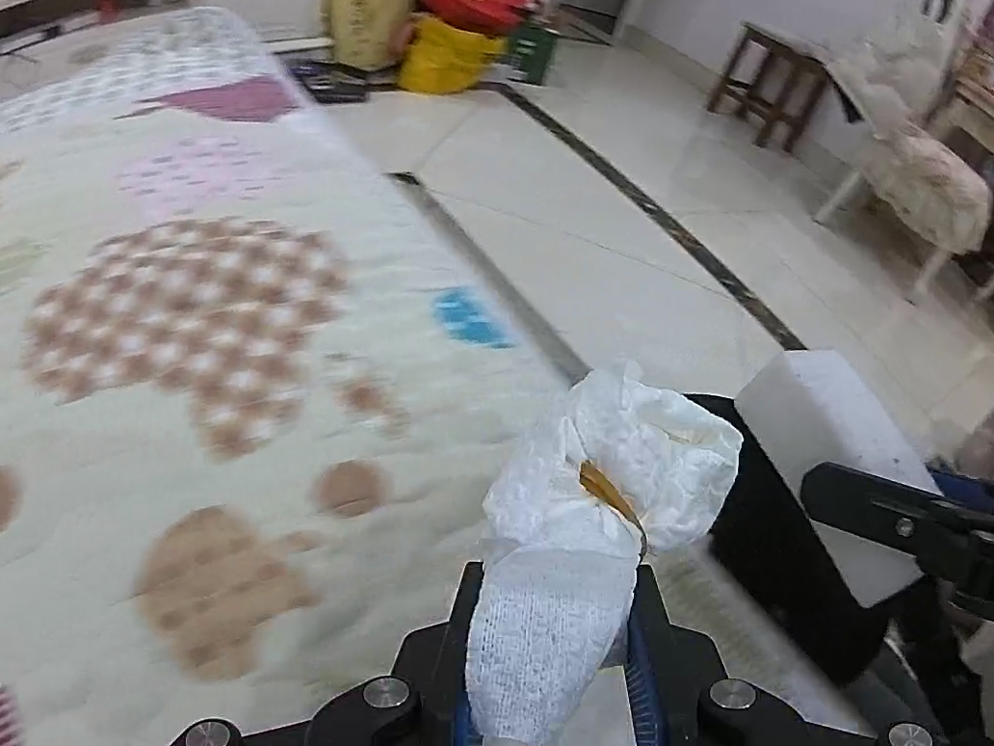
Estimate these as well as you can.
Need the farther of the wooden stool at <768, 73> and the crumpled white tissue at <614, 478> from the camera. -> The wooden stool
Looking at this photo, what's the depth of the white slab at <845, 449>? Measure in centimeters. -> 17.3 centimeters
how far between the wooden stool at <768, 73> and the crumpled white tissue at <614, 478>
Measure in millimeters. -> 2863 millimeters
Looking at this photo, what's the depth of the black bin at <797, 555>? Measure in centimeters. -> 18.2 centimeters
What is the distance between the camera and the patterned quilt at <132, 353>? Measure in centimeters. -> 16.8 centimeters
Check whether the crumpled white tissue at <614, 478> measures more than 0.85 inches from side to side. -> Yes
